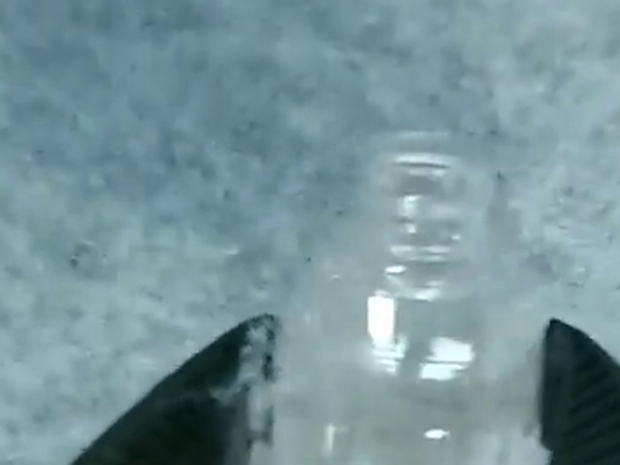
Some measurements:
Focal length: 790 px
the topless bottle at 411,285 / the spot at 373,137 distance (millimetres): 25
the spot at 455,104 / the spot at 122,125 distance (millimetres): 53
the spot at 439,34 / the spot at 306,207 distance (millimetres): 36
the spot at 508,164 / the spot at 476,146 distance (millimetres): 6
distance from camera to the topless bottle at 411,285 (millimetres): 127
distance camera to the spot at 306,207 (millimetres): 132
